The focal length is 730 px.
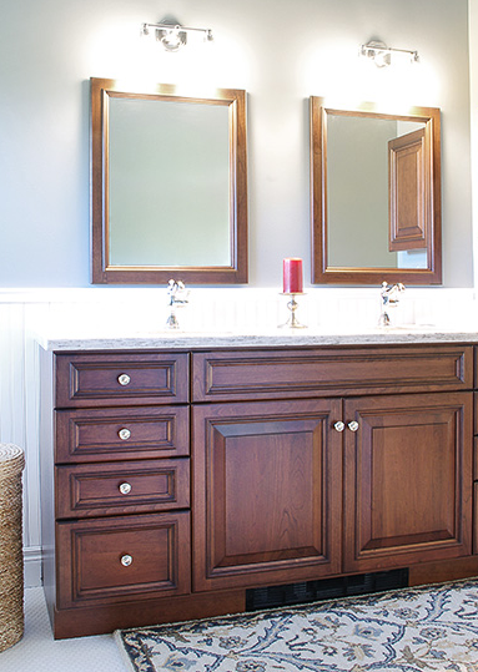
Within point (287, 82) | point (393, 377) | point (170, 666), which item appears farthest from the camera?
point (287, 82)

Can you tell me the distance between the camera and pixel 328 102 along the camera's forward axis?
9.35 feet

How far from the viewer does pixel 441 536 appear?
236 centimetres

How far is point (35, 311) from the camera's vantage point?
2.58 m

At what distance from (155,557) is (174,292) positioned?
925 mm

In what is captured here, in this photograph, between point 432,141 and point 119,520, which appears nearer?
point 119,520

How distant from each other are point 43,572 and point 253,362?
1.02 m

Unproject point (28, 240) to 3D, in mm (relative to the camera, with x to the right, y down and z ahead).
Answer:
(-741, -338, 2579)

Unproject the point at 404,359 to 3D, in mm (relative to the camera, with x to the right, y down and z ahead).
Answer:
(526, 75, 2296)

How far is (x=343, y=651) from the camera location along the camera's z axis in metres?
1.94

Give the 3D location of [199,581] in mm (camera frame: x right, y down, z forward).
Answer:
(-115, 708, 2108)

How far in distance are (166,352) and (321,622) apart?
911mm

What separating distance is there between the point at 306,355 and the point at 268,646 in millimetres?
819

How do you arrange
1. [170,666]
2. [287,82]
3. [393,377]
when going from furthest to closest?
[287,82] > [393,377] > [170,666]

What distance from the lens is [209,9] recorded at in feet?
9.00

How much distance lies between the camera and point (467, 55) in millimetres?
3051

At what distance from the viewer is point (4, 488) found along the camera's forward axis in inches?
80.1

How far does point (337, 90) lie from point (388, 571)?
5.99 feet

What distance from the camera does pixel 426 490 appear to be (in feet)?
7.65

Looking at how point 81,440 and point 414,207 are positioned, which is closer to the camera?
point 81,440

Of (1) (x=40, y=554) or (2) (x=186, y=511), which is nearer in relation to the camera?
(2) (x=186, y=511)

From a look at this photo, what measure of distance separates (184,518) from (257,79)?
1.69 meters

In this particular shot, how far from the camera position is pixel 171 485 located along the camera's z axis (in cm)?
209
